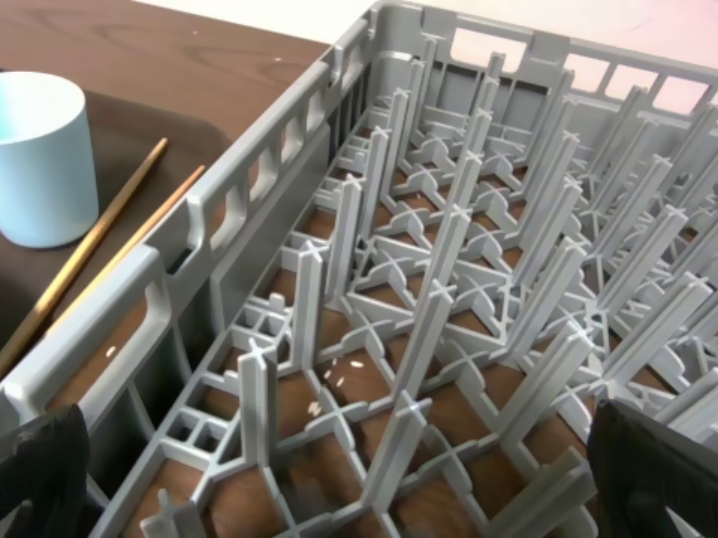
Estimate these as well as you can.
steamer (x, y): no steamer in this image
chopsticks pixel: [83, 251]
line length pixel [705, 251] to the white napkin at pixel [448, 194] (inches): no white napkin visible
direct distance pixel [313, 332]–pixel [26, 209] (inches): 7
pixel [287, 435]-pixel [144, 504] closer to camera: pixel [144, 504]
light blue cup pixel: [18, 157]
